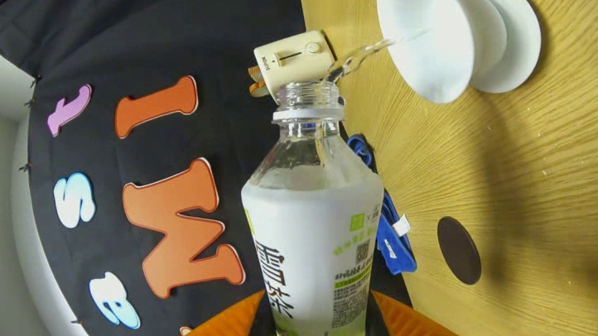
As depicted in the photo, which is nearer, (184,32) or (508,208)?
(508,208)

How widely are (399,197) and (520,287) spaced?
0.969ft

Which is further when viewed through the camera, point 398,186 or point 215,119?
point 215,119

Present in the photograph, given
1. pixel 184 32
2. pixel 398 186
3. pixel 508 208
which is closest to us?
pixel 508 208

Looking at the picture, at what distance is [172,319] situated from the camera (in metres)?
0.544

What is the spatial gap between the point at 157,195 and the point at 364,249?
0.674m

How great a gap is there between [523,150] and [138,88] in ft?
2.598

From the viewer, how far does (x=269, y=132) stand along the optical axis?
0.660 meters

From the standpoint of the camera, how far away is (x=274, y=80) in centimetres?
50.3

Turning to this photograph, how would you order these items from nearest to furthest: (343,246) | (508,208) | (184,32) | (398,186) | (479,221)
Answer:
(343,246), (508,208), (479,221), (398,186), (184,32)

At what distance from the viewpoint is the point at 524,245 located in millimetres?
130

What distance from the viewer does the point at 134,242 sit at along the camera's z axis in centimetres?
59.9

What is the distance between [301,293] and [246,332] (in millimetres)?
34

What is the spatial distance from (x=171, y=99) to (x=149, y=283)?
0.554 meters

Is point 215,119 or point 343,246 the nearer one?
point 343,246

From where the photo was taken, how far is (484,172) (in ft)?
0.570

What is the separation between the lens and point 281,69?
50.0 cm

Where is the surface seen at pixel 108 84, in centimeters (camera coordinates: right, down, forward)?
(-56.2, -28.6, 59.3)

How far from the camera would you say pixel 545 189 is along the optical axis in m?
0.104

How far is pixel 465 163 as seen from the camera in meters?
0.201

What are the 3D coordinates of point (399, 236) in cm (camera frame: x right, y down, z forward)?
(19.8, 15.2, 47.9)

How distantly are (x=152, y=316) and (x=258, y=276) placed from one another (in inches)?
14.53

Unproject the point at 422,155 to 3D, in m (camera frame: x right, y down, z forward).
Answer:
(0.148, -0.019, 0.294)
